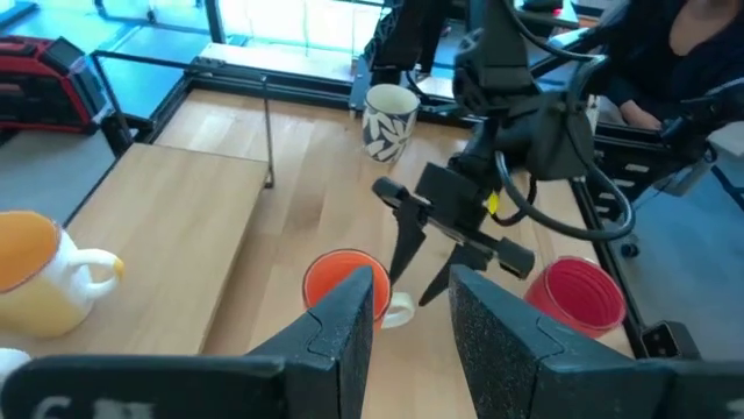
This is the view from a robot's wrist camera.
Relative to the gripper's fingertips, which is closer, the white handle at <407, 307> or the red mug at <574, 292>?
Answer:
the white handle
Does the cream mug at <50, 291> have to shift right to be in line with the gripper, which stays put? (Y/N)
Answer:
Y
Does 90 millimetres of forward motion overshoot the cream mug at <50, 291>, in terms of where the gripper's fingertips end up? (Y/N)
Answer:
N
